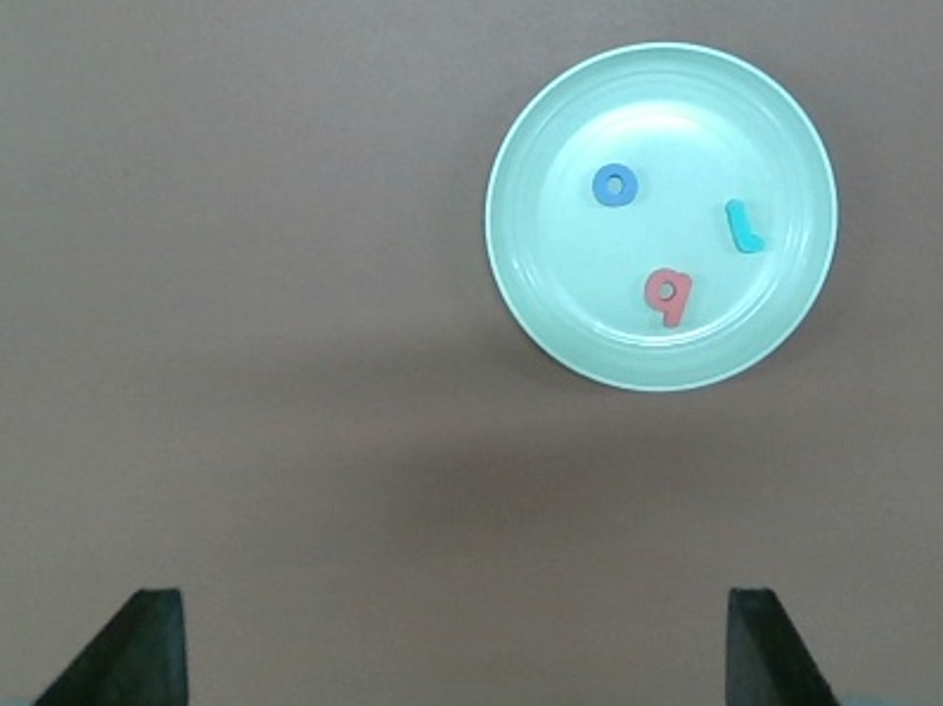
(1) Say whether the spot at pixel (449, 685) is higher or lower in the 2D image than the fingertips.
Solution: Lower
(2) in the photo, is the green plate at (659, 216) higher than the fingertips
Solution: Yes
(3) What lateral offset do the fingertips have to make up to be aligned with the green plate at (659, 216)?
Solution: Right by 9.3 cm
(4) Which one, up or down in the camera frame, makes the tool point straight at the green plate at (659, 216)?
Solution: Up
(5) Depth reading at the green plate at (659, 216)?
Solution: 53.9 cm
